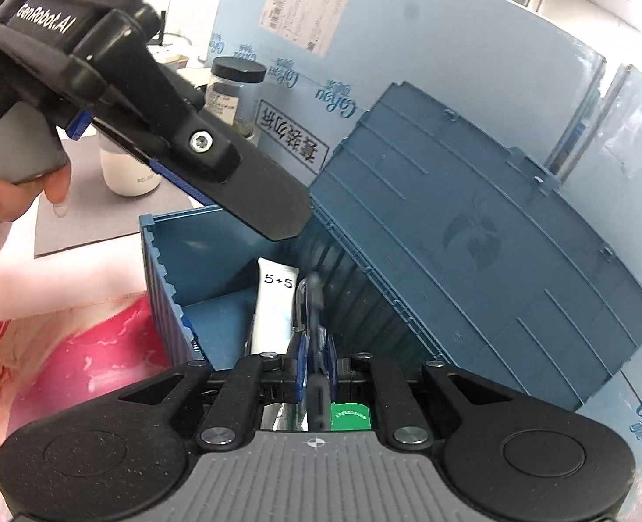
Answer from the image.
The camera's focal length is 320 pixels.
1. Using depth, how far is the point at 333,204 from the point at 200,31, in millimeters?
approx. 1846 mm
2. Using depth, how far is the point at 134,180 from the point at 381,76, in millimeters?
approx. 248 mm
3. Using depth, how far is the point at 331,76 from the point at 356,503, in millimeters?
approx. 312 mm
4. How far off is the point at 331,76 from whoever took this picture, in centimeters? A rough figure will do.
approx. 27 cm
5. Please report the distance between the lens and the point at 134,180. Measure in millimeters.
approx. 279 mm
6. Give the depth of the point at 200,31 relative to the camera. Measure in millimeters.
approx. 1397 mm
